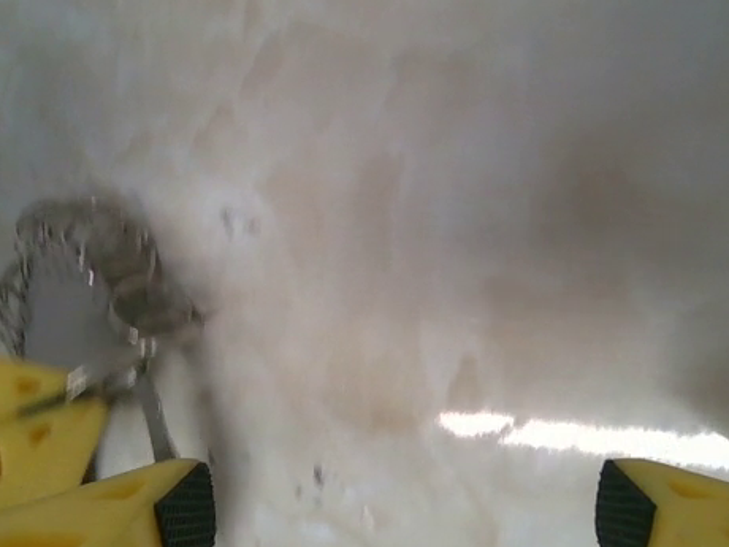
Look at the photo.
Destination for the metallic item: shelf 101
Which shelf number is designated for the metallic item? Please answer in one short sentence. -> The metallic item is designated for shelf 101.
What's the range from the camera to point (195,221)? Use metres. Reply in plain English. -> The distance between the lens and point (195,221) is 0.180 metres.
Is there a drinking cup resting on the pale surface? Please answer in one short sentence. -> No, there is no drinking cup on the pale surface.
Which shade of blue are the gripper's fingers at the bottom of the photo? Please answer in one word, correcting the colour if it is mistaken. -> Yellow
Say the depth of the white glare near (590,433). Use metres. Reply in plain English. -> Relative to the camera, the white glare near (590,433) sits at a depth of 0.118 metres.
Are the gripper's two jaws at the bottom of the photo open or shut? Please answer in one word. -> Open
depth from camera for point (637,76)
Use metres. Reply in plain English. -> The distance from the camera to point (637,76) comes out to 0.099 metres.
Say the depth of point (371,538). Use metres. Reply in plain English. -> Point (371,538) appears at a camera distance of 0.162 metres.
